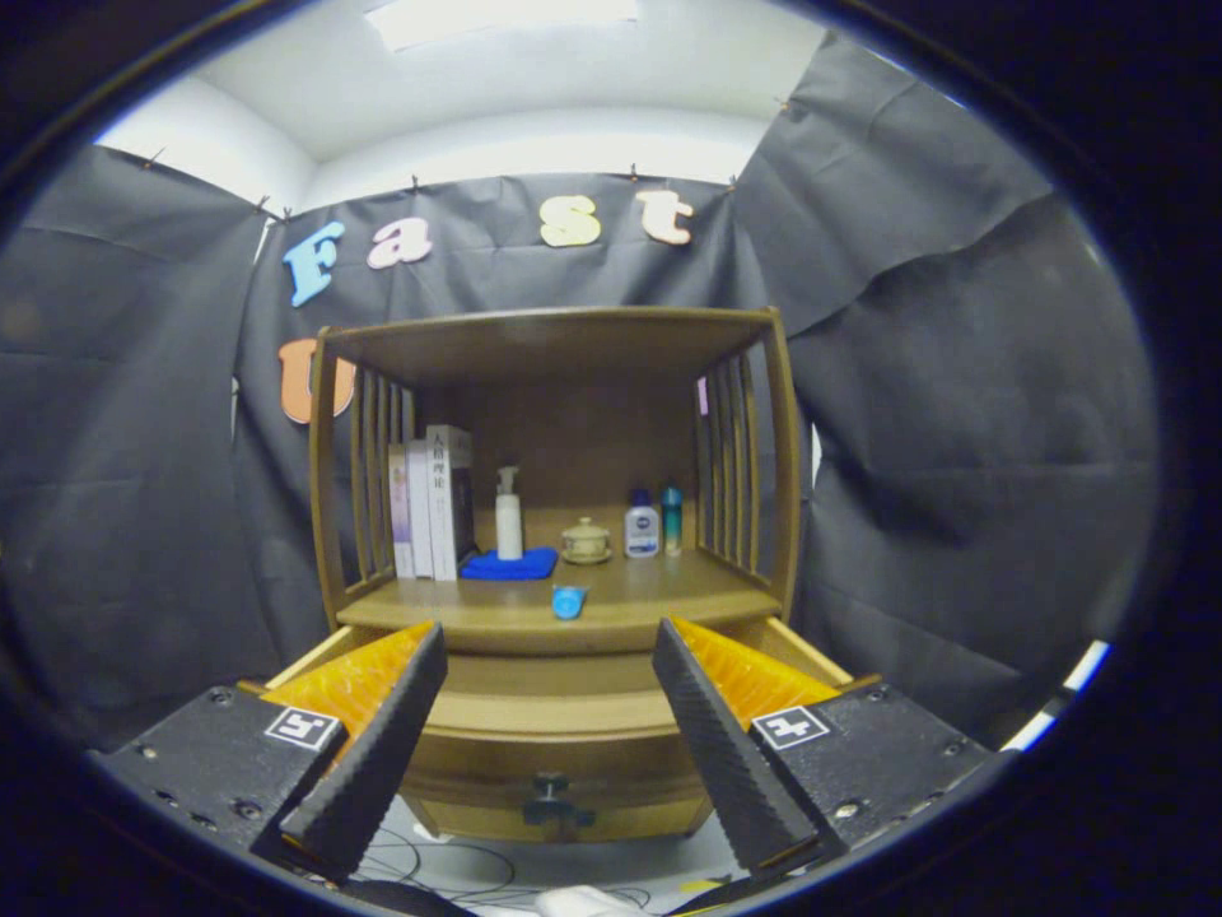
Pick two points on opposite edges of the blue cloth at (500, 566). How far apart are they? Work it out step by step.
True size ≈ 15.2 cm
Edges: (461, 570), (556, 561)
Apparent size = √((556 - 461)² + (570 - 561)²) = 95 px
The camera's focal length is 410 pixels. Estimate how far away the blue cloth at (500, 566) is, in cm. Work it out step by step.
Depth = focal length × true size / apparent size = 410 × 15.2 / 95 = 65.6 cm
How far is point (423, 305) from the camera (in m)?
1.082
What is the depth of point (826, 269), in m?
0.763
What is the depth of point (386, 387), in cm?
59.5
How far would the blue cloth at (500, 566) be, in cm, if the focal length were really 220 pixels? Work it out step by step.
Depth = focal length × true size / apparent size = 220 × 15.2 / 95 = 35.2 cm
